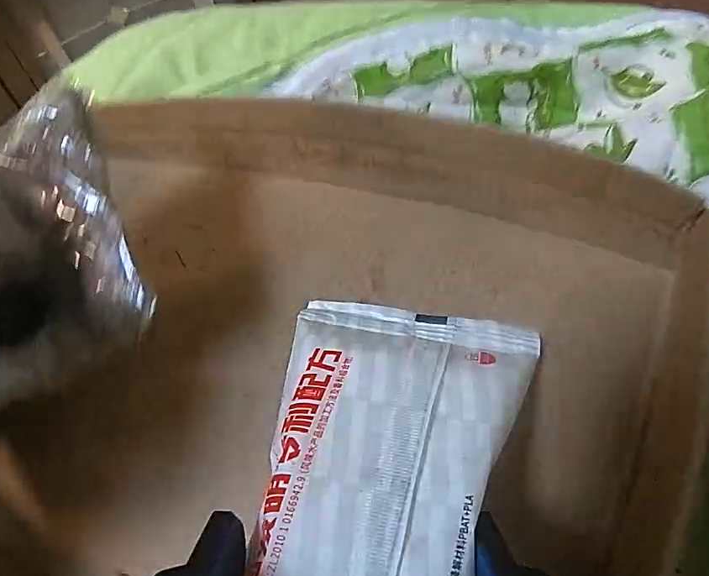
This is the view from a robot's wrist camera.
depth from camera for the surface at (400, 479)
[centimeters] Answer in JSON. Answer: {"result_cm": 10}
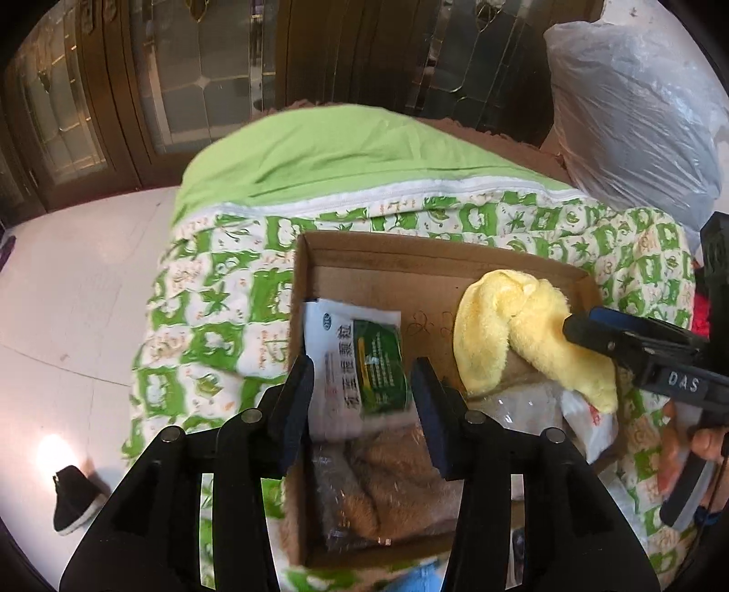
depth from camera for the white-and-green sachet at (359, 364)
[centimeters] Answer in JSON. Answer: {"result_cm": 16}
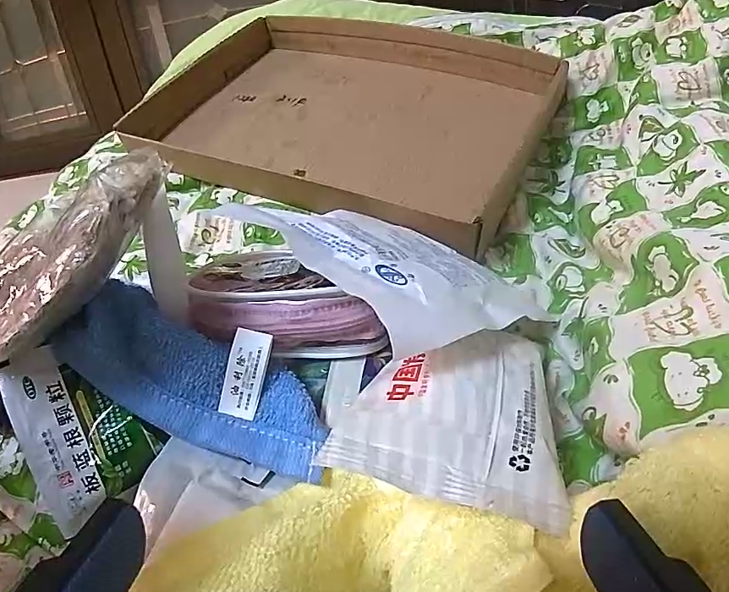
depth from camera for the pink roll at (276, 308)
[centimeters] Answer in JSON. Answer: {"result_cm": 21}
